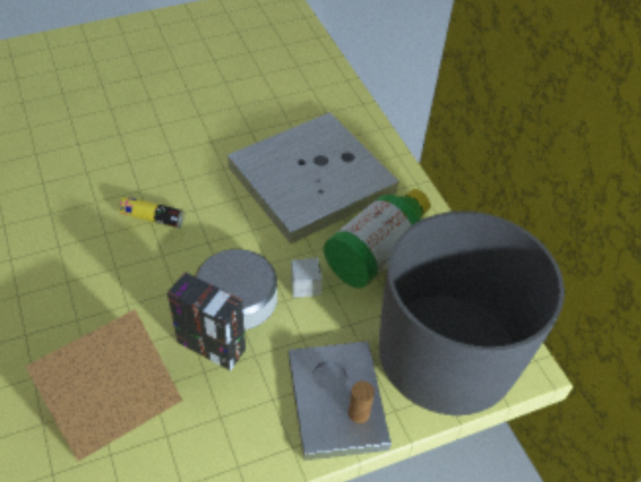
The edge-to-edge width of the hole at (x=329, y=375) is 3.3 centimetres.
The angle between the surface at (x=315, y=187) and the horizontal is 0°.
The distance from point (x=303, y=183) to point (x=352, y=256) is 14.2 centimetres.
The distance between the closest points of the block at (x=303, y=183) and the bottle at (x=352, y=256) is 2.4 centimetres.
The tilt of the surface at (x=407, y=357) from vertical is 3°.
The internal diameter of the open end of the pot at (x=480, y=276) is 14.2 centimetres.
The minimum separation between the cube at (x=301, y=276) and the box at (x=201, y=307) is 8.0 centimetres.
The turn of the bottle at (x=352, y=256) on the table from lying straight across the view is 48°.
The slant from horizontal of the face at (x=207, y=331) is 90°.
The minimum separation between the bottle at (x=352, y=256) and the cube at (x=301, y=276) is 1.2 centimetres.
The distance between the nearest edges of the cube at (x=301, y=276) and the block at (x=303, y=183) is 4.5 centimetres.
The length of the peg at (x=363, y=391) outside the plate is 4.3 centimetres.
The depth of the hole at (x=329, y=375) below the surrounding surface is 0.5 centimetres.
